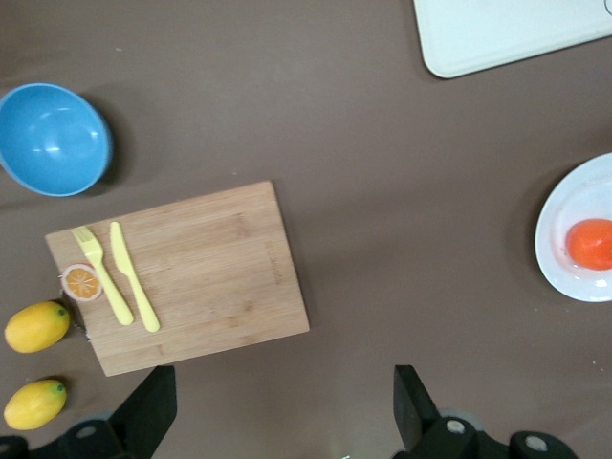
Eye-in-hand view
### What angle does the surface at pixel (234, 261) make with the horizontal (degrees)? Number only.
1

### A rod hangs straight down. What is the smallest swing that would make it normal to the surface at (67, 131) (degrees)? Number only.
9

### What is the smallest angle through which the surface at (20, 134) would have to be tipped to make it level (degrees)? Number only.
50

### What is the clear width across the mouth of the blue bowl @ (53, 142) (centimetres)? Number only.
13

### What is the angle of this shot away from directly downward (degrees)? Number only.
13

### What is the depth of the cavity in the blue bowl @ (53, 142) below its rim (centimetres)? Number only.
4

